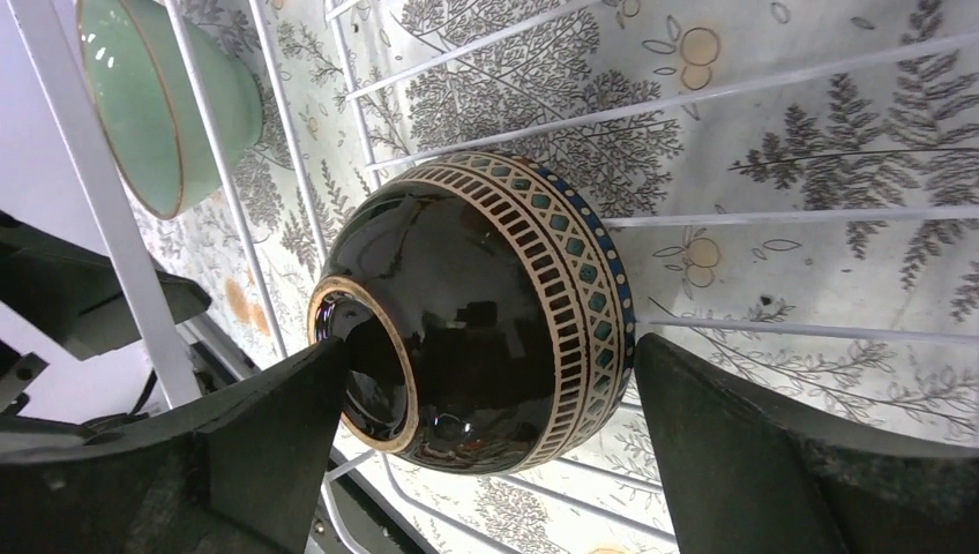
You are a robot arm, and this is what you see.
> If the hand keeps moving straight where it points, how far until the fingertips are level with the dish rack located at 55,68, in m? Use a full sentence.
To be level with the dish rack located at 55,68, the gripper must still advance 0.06 m.
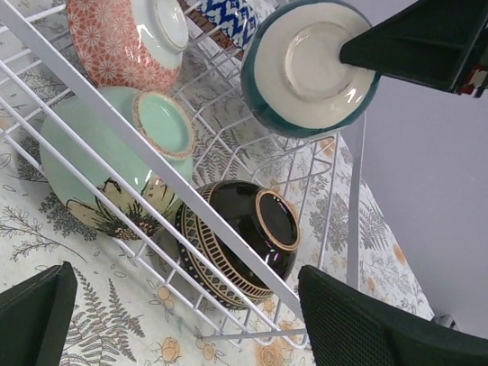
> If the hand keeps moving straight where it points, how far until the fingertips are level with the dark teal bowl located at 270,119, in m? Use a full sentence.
To be level with the dark teal bowl located at 270,119, the gripper must still advance 0.20 m.
